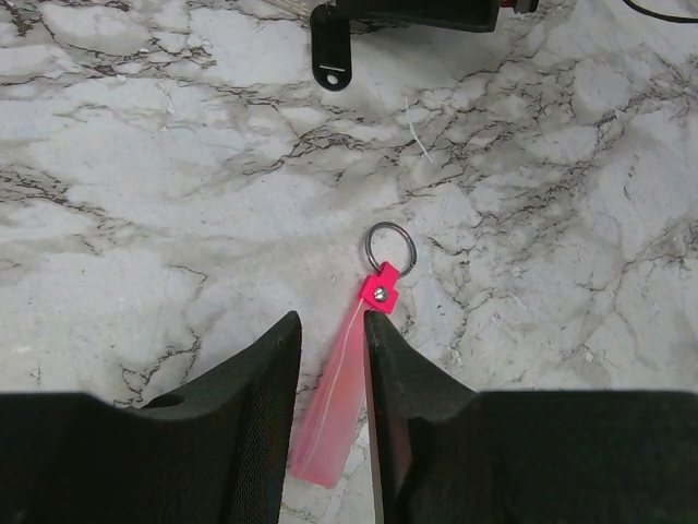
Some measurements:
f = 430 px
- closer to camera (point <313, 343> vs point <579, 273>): Point <313, 343>.
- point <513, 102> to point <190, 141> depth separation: 3.6 inches.
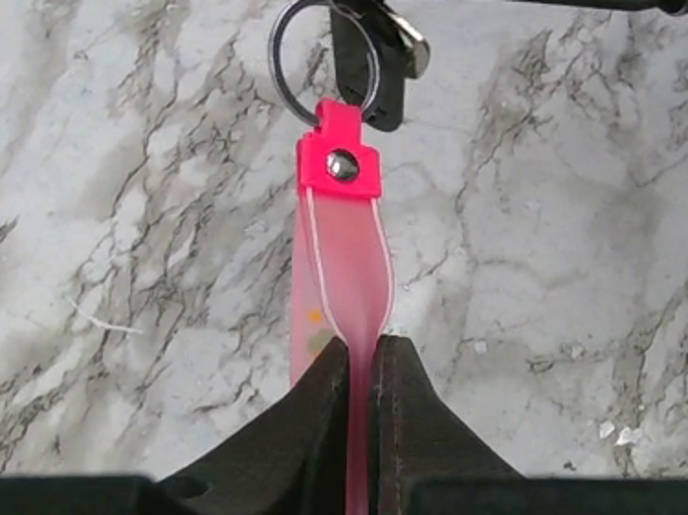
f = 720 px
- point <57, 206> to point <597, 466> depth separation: 2.2 inches.
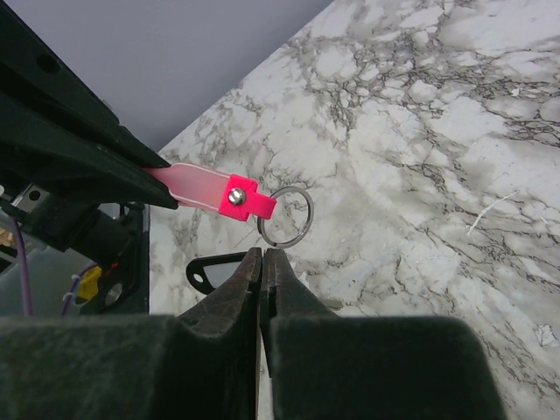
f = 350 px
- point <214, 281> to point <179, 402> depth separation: 5.3 inches.
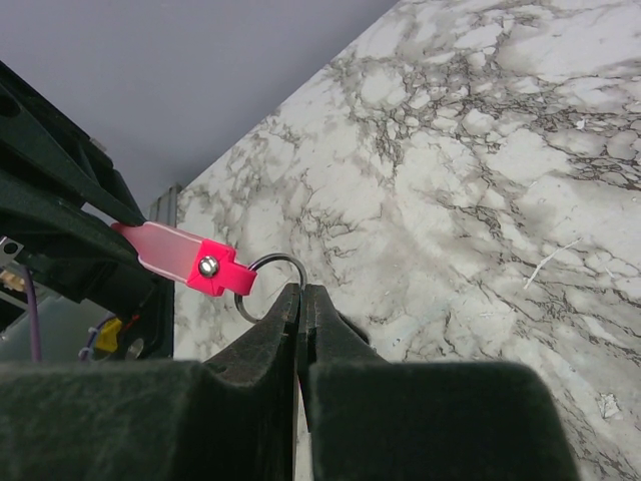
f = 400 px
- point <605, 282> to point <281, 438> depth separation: 5.6 inches.
